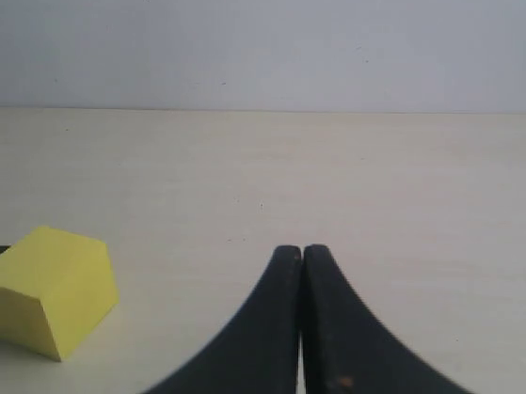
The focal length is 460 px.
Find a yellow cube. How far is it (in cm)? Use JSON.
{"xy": [57, 281], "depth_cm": 29.7}
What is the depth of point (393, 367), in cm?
6.7
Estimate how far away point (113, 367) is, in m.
0.301
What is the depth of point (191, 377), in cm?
6.3
